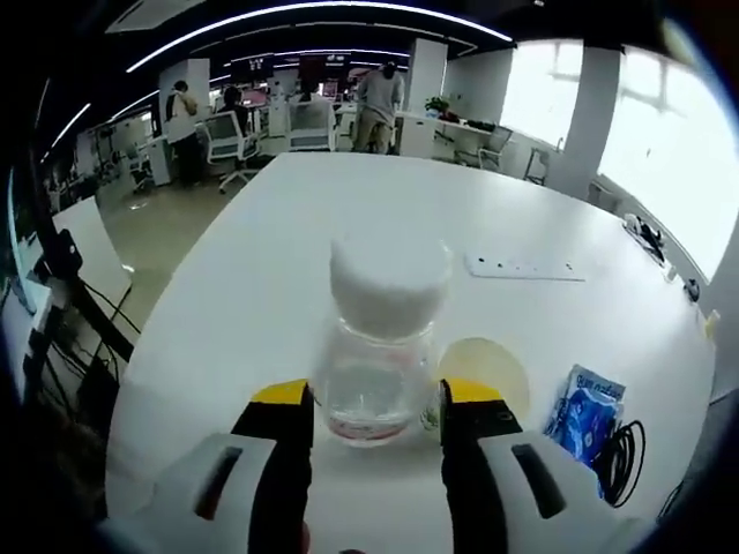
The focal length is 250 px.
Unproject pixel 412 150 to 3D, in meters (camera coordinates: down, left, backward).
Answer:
(-1.538, -0.446, -2.725)

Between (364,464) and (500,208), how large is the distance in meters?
0.603

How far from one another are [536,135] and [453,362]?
3.951 metres

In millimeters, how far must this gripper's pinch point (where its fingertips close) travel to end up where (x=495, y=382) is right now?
90

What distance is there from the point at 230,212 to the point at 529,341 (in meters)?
0.552

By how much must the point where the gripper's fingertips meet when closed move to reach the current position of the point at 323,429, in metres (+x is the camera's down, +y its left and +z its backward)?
(0.080, 0.042, -0.047)

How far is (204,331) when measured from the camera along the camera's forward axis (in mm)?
222

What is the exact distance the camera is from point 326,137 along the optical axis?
207.0 centimetres

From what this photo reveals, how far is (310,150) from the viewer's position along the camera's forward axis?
6.916 feet

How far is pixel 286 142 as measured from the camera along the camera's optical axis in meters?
2.052

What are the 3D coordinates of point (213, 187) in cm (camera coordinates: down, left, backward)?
(-103.1, 193.9, -227.5)

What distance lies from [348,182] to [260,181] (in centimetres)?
23.0

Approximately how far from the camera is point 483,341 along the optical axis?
0.514 ft

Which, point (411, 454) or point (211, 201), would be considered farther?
point (211, 201)

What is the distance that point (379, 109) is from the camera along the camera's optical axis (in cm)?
207.3

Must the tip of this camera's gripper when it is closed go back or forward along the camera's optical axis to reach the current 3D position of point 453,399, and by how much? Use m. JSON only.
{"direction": "back", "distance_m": 0.043}

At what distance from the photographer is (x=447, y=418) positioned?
76 mm

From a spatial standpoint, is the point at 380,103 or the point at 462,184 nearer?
the point at 462,184

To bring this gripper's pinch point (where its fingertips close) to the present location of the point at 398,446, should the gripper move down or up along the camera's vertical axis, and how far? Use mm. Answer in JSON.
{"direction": "down", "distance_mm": 92}

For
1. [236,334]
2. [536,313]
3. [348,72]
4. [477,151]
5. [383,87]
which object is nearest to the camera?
[236,334]

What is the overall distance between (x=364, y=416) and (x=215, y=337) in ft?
0.722

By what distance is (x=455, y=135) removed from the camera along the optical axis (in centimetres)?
311.6

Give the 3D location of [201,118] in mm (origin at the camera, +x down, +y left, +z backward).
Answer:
(-1657, 1858, -1665)

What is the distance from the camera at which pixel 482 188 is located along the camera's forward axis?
634mm

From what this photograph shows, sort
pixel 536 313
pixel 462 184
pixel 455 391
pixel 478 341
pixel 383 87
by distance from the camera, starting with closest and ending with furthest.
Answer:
pixel 455 391 < pixel 478 341 < pixel 536 313 < pixel 462 184 < pixel 383 87

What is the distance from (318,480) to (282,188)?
1.782 feet
